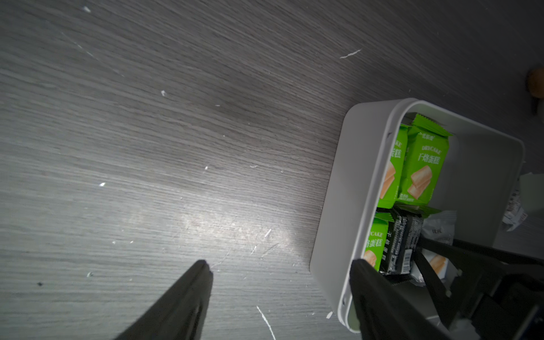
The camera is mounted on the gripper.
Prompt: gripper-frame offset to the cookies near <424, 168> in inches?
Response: right 5.7, then up 0.1, then forward 4.0

